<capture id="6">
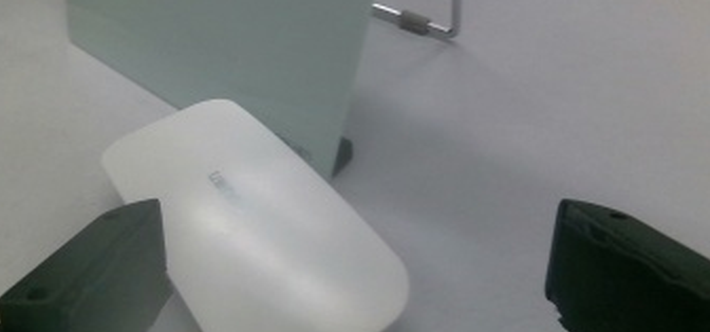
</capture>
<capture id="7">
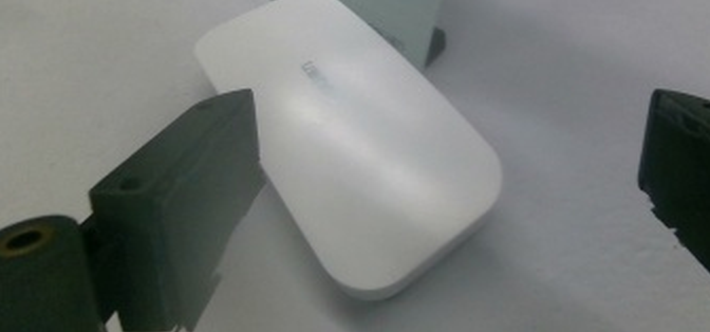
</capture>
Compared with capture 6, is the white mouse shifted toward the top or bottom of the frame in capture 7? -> top
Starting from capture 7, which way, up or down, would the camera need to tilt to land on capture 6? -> up
